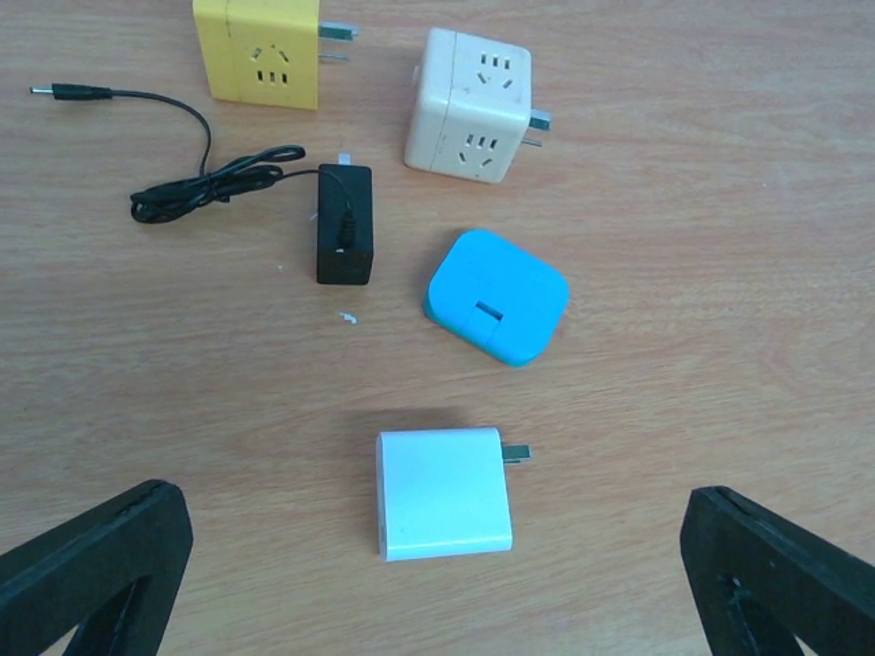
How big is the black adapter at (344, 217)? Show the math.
True size ≈ 5.8 cm
Endpoints: (344, 164), (344, 284)
Apparent size = 284 - 164 = 120 px
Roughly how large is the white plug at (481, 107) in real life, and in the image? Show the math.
True size ≈ 7.1 cm
Endpoints: (467, 178), (495, 42)
Apparent size = √((495 - 467)² + (178 - 42)²) = 139 px
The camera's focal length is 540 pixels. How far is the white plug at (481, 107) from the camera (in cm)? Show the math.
Depth = focal length × true size / apparent size = 540 × 7.1 / 139 = 27.6 cm
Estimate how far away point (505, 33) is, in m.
0.37
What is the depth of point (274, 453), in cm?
23.2
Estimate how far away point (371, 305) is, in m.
0.27
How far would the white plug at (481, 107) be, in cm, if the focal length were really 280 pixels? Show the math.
Depth = focal length × true size / apparent size = 280 × 7.1 / 139 = 14.3 cm
